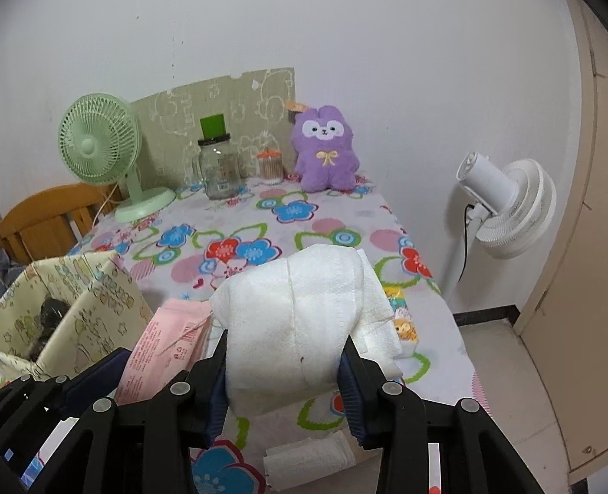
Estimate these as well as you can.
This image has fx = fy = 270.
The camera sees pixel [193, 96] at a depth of fifty-six centimetres.
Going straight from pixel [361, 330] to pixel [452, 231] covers eighty-two centimetres.
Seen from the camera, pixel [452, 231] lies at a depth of seventy-nine centimetres.
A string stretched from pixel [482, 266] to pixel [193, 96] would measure one hundred twelve centimetres.
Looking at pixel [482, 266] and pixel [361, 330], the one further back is pixel [482, 266].
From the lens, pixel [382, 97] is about fifty-eight centimetres away.
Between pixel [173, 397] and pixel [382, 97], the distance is seventy-one centimetres.
